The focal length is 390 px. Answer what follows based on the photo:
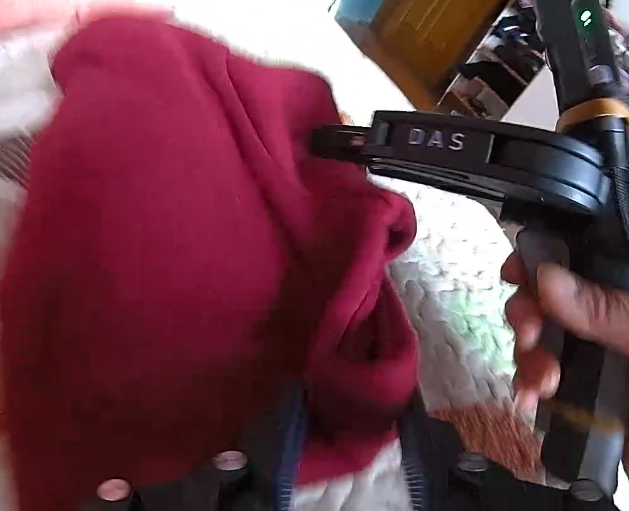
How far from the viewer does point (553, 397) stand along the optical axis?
0.430ft

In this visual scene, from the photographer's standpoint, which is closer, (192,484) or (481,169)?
(192,484)

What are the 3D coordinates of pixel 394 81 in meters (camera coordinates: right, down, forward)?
(0.487, -1.123, 2.265)

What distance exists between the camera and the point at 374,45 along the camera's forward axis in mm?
2659

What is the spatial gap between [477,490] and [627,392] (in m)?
0.107

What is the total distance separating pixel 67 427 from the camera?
123 mm

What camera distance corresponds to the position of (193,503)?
6.0cm

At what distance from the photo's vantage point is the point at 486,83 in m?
1.846

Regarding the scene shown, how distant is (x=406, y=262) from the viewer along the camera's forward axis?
28.7 centimetres

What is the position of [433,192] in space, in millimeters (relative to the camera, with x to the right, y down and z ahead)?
(118, -66, 373)

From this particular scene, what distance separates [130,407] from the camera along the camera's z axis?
13.4 centimetres

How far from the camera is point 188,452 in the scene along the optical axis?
0.434ft

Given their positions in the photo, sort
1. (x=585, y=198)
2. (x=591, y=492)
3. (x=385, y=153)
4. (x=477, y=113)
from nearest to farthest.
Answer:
(x=591, y=492), (x=585, y=198), (x=385, y=153), (x=477, y=113)

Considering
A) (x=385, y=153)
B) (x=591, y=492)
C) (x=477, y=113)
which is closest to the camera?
(x=591, y=492)

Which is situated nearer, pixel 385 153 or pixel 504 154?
pixel 504 154

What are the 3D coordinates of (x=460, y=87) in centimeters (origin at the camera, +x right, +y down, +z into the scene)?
(85.8, -105.2, 209.2)

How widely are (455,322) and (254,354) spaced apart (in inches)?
6.84

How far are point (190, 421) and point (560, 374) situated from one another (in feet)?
0.499

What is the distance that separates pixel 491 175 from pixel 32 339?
188mm

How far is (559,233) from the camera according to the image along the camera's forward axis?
122 mm

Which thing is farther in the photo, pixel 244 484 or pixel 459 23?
pixel 459 23

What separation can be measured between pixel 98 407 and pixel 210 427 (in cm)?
4.8

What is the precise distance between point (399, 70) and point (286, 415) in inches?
110.05
